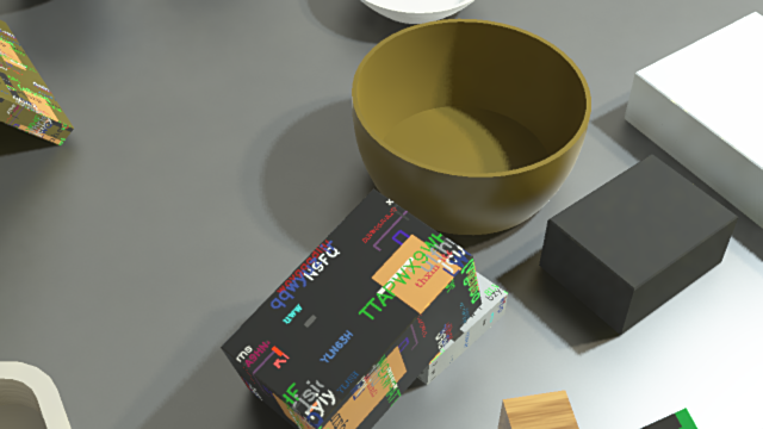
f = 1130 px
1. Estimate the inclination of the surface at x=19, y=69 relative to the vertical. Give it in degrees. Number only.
41
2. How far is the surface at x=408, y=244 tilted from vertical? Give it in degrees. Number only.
74
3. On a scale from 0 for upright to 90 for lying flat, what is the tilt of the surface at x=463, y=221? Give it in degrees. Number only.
17
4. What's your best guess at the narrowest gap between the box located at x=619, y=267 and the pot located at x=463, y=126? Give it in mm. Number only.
15
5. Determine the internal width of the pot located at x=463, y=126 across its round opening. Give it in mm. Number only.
114
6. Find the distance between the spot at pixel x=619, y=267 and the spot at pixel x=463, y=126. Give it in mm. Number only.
145
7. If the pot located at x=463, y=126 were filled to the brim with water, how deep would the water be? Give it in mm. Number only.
51
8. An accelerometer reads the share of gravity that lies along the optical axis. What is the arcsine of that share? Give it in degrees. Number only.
47
